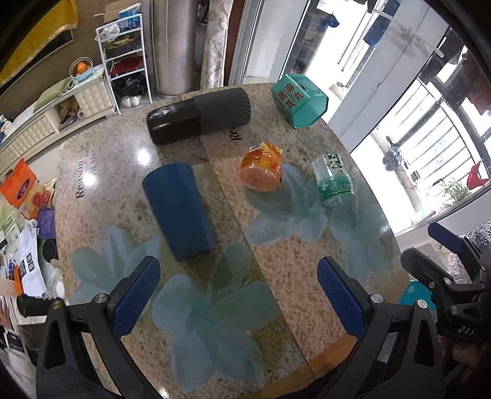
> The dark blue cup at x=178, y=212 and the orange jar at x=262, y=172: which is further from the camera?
The orange jar, I'd say.
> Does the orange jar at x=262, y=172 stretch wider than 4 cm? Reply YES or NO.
YES
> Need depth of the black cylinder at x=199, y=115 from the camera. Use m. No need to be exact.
Its depth is about 0.28 m.
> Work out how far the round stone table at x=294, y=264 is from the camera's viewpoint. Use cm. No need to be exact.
It's 28 cm away.
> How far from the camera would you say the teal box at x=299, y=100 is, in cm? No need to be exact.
Maybe 32 cm.
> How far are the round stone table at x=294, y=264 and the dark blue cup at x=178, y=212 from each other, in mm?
About 190 mm.
